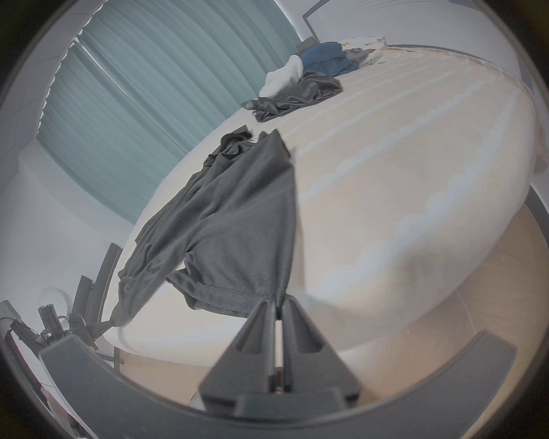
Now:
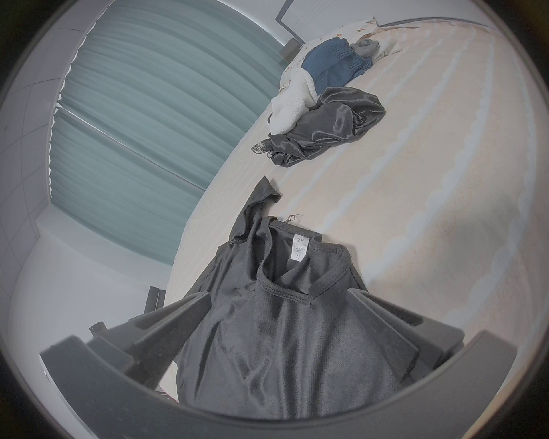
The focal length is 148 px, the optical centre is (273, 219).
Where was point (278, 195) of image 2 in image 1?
[250, 135]
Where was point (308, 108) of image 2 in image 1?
[292, 84]
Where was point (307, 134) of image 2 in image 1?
[284, 98]
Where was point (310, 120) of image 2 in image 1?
[289, 89]
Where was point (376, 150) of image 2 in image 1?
[324, 107]
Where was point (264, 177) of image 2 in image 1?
[245, 125]
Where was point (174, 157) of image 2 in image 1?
[167, 115]
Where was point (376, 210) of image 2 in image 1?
[309, 130]
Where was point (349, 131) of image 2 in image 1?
[311, 97]
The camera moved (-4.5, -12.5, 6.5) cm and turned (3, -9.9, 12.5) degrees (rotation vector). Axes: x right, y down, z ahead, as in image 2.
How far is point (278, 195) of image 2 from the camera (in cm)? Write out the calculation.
In image 1: (250, 135)
Lens distortion: too large to triangulate
Estimated depth: about 27.0 cm
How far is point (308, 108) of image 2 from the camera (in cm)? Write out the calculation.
In image 1: (292, 84)
Lens distortion: too large to triangulate
Estimated depth: about 25.8 cm
